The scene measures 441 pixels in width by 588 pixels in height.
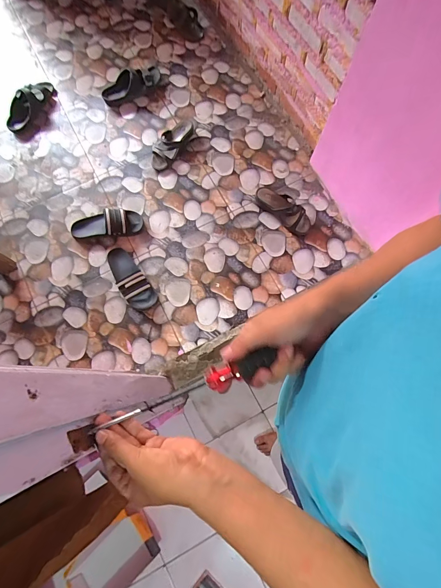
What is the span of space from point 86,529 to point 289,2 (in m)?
1.40

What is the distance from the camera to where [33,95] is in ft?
4.21

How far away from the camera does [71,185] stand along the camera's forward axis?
3.953ft

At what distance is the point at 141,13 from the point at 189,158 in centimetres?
82.6

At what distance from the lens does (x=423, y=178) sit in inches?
33.73

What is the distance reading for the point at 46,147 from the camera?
125.3 centimetres

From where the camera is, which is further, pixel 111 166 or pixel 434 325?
pixel 111 166

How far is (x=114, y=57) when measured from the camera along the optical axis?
4.506 feet

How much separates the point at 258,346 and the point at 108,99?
1.39 meters

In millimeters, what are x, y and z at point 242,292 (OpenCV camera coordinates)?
(79, -5, 1068)

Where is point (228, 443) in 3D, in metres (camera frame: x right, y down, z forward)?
(0.034, 0.599, 1.222)

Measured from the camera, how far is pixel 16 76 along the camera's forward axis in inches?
54.29

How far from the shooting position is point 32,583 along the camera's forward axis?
0.42 m

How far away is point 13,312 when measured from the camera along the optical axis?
106.4 centimetres

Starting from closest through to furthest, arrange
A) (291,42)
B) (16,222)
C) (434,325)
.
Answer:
1. (434,325)
2. (291,42)
3. (16,222)

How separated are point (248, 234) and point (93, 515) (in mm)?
908

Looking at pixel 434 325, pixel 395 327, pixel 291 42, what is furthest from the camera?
pixel 291 42

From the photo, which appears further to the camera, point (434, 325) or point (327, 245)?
point (327, 245)

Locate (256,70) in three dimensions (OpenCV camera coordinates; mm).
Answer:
(146, -903, 1229)

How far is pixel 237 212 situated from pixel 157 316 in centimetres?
49.0

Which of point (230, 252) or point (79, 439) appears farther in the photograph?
point (230, 252)

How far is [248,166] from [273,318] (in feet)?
3.27

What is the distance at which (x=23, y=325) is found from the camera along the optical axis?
1.05 metres
